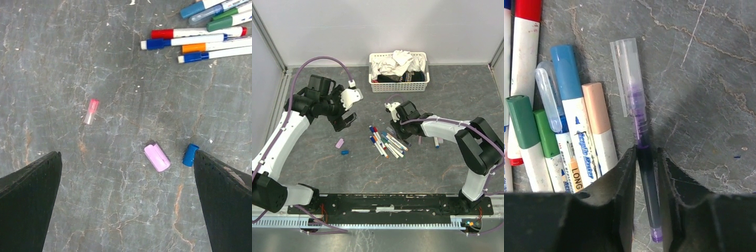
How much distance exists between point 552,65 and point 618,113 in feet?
0.157

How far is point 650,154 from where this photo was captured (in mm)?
148

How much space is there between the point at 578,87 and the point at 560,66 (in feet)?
0.049

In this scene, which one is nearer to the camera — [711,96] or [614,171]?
[614,171]

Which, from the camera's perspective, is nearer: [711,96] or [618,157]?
[711,96]

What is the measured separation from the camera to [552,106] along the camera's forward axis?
137 millimetres

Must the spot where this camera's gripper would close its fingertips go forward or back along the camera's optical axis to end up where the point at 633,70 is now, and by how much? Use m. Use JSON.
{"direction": "back", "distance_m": 0.018}

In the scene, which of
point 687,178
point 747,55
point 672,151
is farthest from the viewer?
point 672,151

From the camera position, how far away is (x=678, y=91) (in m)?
0.137

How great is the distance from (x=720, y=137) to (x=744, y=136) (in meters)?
0.015

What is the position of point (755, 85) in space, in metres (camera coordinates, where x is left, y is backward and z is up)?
(-0.075, -0.130, 0.024)

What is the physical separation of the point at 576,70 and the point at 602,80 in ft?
0.054

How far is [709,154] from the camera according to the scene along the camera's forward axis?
0.147 m

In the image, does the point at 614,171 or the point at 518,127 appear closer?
the point at 614,171

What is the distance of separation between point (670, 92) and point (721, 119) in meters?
0.036

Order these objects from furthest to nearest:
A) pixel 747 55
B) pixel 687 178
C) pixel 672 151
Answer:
1. pixel 672 151
2. pixel 747 55
3. pixel 687 178

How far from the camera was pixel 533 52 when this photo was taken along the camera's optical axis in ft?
0.452

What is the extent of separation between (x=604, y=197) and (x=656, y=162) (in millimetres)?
85

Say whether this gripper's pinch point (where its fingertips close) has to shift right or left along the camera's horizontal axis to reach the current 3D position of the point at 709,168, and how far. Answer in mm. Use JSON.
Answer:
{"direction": "right", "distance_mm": 43}

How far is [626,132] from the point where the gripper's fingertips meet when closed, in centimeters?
1.8

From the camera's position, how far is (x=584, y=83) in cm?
14.4

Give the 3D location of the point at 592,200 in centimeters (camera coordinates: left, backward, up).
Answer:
(1.1, -7.0, -2.3)

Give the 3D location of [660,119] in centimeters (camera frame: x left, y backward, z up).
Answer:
(-2.0, -14.4, 0.4)

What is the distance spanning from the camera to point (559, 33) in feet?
0.449

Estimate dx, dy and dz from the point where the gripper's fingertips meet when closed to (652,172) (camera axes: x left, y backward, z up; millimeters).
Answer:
(-4, -2, -14)

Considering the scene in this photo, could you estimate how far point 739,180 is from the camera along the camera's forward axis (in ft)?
0.491

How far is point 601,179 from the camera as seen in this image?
3.67 inches
